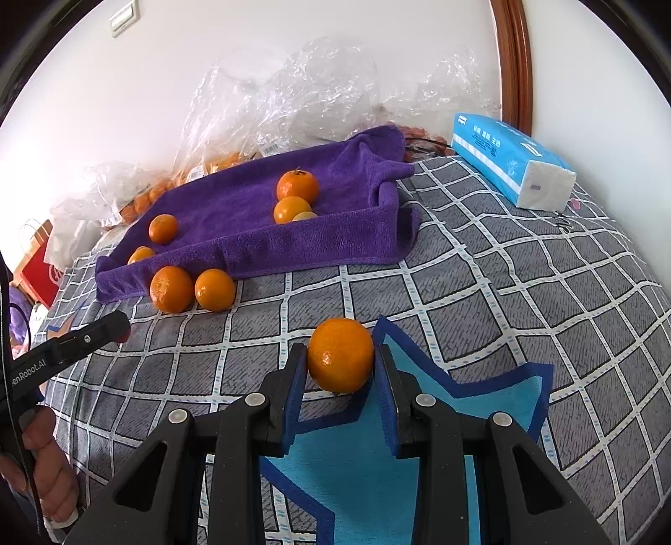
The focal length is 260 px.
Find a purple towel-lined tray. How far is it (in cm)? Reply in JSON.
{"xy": [236, 216], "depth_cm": 27.2}
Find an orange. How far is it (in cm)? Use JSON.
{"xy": [341, 345], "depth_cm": 10.7}
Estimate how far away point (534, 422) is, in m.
0.081
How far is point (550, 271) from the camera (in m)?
0.145
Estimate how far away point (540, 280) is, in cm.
14.1
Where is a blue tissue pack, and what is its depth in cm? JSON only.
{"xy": [534, 178], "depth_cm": 17.5}
